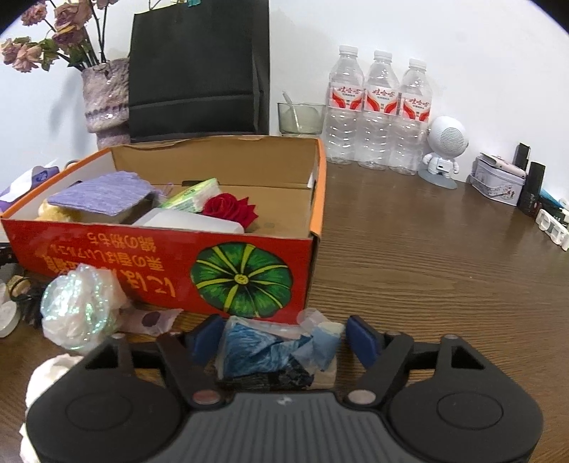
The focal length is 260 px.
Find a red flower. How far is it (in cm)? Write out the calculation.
Pixel: (222, 206)
Opposite edges: (208, 200), (257, 217)
Size in the image = sqrt((257 - 208)**2 + (217 - 200)**2) = 52 px
Actual size ~ 4.9 cm
Depth = focal length * actual size / size in the image = 260 * 4.9 / 52 = 24.5 cm
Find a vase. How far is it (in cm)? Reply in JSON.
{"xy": [105, 81], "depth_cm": 34.0}
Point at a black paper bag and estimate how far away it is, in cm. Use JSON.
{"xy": [200, 60], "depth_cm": 32.7}
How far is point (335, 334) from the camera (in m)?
0.12
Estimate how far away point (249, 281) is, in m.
0.14
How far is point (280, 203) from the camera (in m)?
0.31
